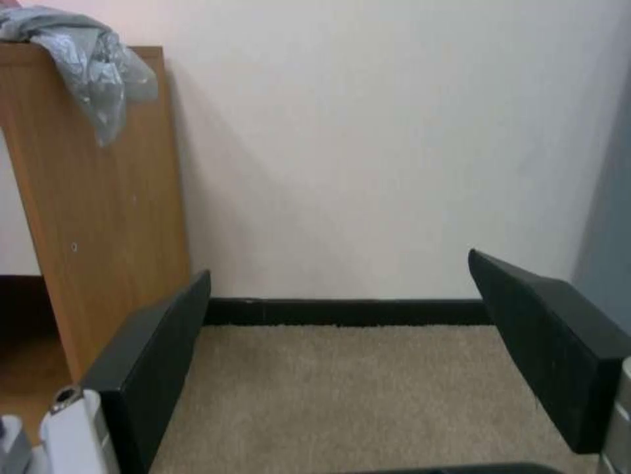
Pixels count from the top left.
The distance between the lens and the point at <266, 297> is 0.74 meters.
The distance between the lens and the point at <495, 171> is 0.65 meters.
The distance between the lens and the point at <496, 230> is 0.69 meters.
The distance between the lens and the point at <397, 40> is 0.57 meters.
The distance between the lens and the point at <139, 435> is 0.08 meters.
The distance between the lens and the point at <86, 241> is 0.38 meters.
